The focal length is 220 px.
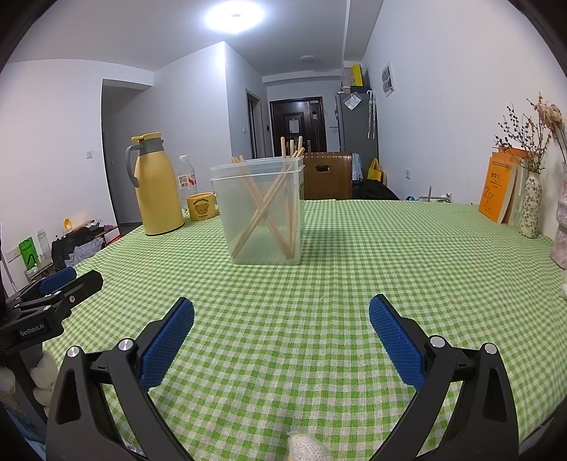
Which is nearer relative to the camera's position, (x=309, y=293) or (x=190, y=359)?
(x=190, y=359)

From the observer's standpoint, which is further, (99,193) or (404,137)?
(99,193)

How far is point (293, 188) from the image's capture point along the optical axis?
1.051ft

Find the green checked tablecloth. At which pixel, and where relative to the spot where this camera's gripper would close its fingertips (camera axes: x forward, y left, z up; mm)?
(336, 266), offset (221, -89, -15)

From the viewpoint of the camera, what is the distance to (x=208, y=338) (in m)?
0.224

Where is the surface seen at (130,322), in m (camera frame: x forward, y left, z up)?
(0.240, 0.218, -0.126)

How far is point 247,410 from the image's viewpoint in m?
0.139

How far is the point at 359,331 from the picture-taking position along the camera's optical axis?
215 millimetres

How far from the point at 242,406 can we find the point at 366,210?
609 mm

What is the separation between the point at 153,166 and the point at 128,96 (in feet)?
12.701

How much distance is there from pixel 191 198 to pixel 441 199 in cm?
128.6

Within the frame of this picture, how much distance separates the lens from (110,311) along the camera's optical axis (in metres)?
0.257

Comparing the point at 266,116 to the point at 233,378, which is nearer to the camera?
the point at 233,378

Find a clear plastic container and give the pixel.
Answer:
[262, 212]

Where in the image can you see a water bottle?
[186, 181]

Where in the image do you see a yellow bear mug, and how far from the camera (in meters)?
(202,206), 0.677 meters

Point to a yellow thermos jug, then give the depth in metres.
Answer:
(156, 188), 0.550 metres

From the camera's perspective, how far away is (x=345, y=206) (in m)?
0.677

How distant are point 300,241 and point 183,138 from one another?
3104mm

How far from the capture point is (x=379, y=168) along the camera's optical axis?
8.894ft

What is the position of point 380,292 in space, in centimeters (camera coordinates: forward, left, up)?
(27.2, -13.5, -7.9)

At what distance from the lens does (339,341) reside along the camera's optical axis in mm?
206
